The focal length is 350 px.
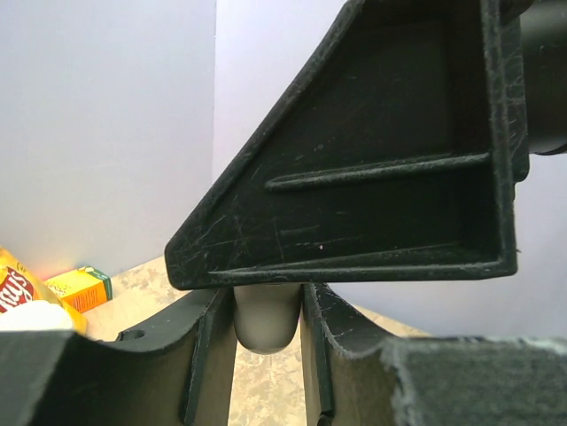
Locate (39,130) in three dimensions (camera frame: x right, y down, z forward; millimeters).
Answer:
(-393, -135, 537)

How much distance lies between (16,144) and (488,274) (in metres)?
0.65

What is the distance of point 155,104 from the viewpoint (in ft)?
2.32

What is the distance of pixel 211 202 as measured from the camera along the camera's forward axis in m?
0.09

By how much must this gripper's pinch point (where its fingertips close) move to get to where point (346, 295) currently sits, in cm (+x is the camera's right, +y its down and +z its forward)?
(13.8, 15.6, 63.0)

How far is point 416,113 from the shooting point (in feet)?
0.25

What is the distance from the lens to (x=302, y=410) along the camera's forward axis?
0.47 m

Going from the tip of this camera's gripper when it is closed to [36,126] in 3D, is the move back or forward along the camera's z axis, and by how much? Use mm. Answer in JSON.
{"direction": "forward", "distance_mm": 385}

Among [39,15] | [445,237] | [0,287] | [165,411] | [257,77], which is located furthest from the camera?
[257,77]

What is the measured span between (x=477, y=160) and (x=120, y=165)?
28.12 inches

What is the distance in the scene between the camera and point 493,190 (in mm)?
66

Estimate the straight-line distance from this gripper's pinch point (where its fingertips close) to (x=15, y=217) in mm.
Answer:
577

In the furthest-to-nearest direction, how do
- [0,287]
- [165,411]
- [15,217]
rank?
[15,217]
[0,287]
[165,411]

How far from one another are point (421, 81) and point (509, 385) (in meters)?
0.06

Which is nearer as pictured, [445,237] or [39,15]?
[445,237]

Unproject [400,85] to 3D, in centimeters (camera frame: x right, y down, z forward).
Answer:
(2.4, -2.9, 7.6)

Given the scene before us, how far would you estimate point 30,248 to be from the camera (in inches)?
22.43

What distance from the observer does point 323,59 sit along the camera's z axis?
7.4cm

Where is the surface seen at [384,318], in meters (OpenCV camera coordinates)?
(0.189, 0.204, 0.687)

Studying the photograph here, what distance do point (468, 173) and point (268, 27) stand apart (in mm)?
763

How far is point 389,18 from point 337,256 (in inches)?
2.10

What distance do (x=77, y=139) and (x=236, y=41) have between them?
40.3 centimetres

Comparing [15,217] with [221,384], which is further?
[15,217]

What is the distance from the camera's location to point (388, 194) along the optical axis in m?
0.08

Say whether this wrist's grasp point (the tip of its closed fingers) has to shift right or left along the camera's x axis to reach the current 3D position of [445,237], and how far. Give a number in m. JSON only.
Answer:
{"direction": "right", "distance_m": 0.044}

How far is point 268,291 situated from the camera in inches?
4.02
